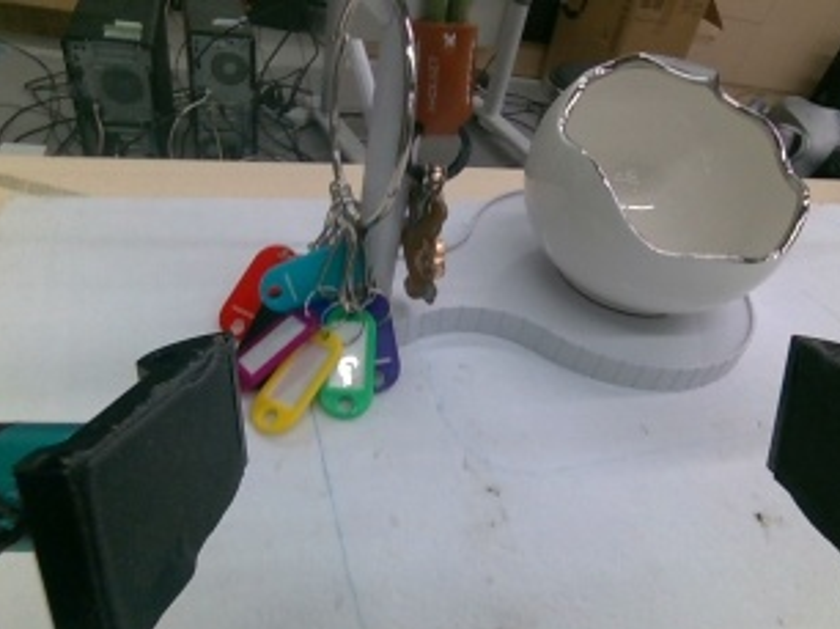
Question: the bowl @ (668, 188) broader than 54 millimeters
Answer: Yep.

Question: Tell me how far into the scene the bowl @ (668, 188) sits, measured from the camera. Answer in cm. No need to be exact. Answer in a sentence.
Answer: Relative to the camera, the bowl @ (668, 188) sits at a depth of 34 centimeters.

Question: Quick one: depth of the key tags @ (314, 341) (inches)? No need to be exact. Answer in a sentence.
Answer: Looking through the camera, the key tags @ (314, 341) is about 10 inches away.

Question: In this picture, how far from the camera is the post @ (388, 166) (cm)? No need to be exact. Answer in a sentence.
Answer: The distance between the lens and the post @ (388, 166) is 23 centimeters.

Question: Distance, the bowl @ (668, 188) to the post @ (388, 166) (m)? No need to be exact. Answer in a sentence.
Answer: In the real scene, the bowl @ (668, 188) and the post @ (388, 166) are separated by 0.19 meters, point to point.

